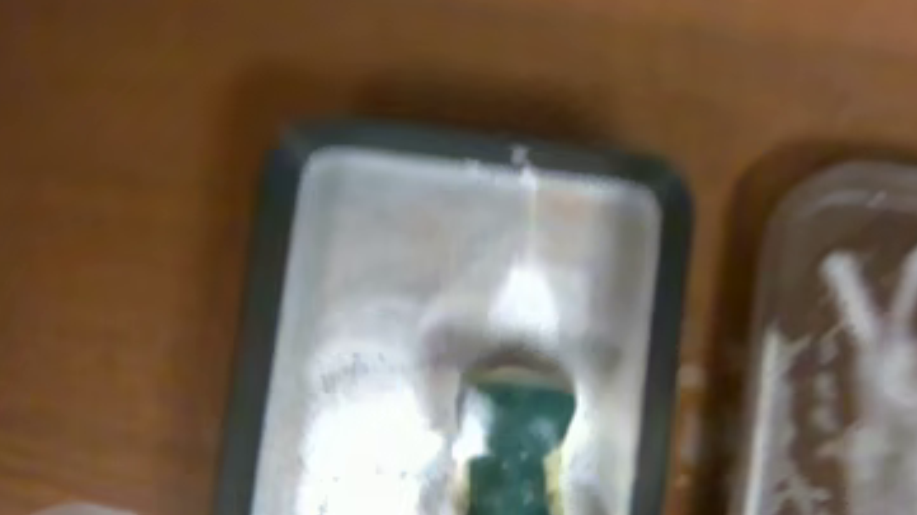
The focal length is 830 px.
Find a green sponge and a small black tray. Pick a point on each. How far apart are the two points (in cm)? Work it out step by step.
Green sponge: at (519, 490), depth ≈ 34.8 cm
Small black tray: at (252, 462), depth ≈ 37.4 cm
Gap in the image plane ≈ 12.1 cm
Depth gap = 37.4 - 34.8 = 2.6 cm
Straight-line distance = sqrt(gap in the image plane^2 + depth gap^2) = sqrt(12.1^2 + 2.6^2) = 12.4 cm
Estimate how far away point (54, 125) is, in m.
0.40
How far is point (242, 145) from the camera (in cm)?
39.8
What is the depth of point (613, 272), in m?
0.39
